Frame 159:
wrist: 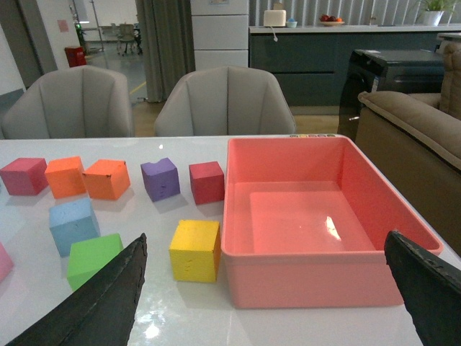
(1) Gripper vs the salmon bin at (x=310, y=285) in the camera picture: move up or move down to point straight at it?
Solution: down
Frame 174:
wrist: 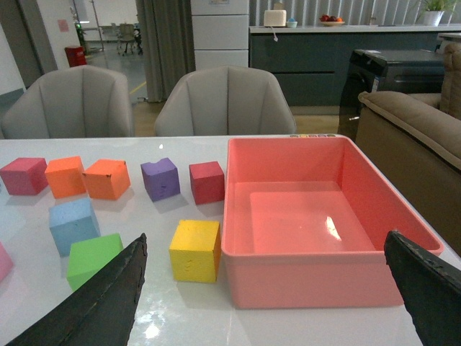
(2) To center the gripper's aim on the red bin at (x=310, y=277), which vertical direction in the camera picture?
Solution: down
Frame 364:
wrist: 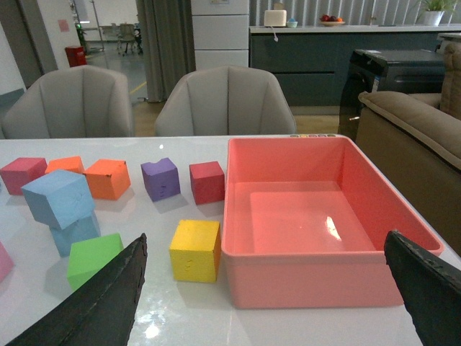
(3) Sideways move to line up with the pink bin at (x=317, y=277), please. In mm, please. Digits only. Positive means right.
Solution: 92
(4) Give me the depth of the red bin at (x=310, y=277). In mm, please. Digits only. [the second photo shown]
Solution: 331
